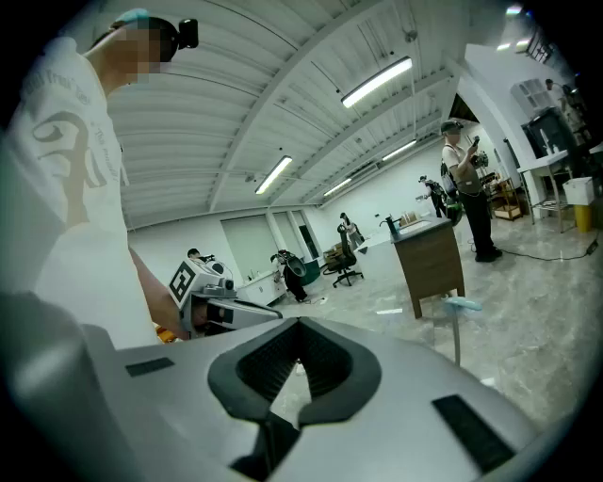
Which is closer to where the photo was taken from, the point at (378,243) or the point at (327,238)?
The point at (378,243).
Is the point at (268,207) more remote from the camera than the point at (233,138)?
Yes.
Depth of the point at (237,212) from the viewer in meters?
Approximately 3.63 m.
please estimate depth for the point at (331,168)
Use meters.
Approximately 3.82 m.
